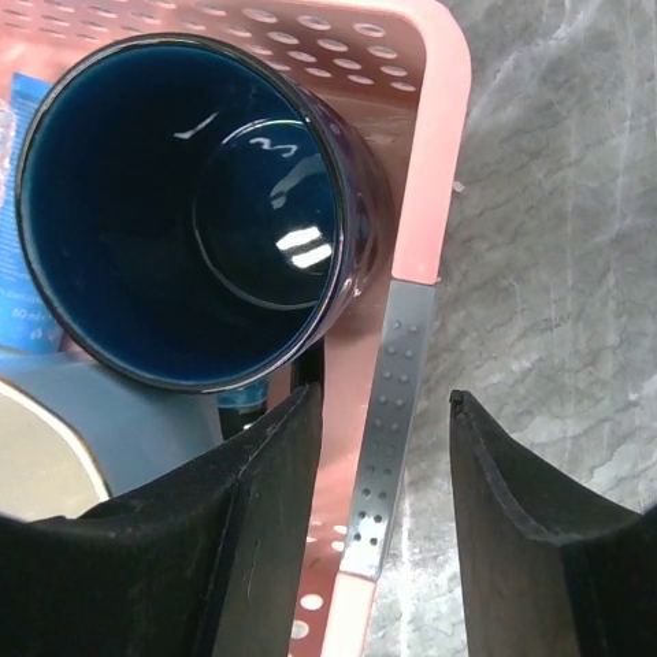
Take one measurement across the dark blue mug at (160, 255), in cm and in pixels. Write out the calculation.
Physical span ≈ 8.4 cm
Endpoints: (94, 355), (281, 75)
Apparent span = √((281 − 94)² + (355 − 75)²) = 337 px
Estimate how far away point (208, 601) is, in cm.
6.7
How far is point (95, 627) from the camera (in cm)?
4.9
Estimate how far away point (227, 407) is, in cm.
17.6
